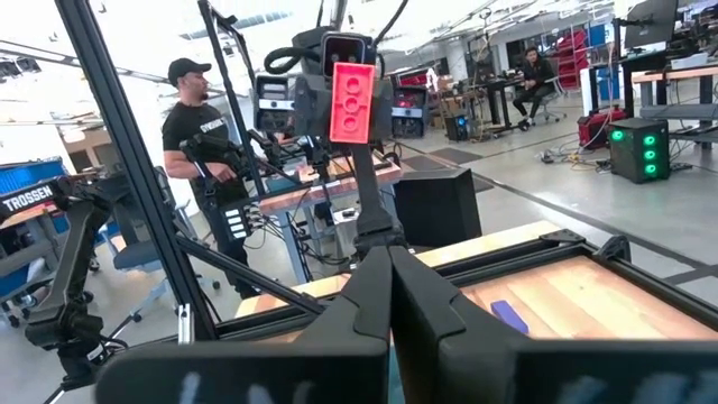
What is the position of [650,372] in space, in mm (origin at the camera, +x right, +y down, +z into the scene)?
(27, 16, 33)

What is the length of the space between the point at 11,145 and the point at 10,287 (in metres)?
1.812

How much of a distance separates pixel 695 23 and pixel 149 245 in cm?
494.9

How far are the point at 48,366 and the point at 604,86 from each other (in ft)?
19.649

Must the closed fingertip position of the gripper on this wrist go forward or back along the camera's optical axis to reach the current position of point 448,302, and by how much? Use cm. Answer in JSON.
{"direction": "back", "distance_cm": 4.0}

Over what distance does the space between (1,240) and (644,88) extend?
5.908m

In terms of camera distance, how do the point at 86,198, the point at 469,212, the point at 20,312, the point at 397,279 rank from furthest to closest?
1. the point at 20,312
2. the point at 469,212
3. the point at 86,198
4. the point at 397,279

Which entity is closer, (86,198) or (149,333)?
(86,198)

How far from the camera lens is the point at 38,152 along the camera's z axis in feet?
13.211

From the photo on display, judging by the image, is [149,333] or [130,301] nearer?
[149,333]

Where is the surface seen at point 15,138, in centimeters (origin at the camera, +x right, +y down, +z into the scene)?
(-374.4, -64.5, 390.6)

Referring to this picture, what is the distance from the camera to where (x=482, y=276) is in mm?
671

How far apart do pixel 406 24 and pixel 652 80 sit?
119.80 inches

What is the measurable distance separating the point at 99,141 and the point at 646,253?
5.403 m

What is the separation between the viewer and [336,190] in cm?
183.4

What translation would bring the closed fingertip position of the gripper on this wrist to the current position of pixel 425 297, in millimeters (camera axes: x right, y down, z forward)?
(3, 1, -37)

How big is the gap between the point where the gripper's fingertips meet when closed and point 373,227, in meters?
0.557

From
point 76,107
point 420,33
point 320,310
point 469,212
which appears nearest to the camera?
point 320,310

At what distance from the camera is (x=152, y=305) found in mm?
3016

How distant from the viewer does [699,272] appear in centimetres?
180.2

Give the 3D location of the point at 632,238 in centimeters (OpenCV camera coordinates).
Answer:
(172.7, 25.6, 224.7)

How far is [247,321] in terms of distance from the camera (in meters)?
0.705

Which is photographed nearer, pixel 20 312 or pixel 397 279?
pixel 397 279

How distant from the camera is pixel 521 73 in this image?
17.430 feet

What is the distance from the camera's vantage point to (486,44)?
203.24 inches

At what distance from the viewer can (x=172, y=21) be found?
4.292 m

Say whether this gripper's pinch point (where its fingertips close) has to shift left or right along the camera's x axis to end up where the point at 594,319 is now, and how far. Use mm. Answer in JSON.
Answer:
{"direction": "right", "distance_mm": 324}
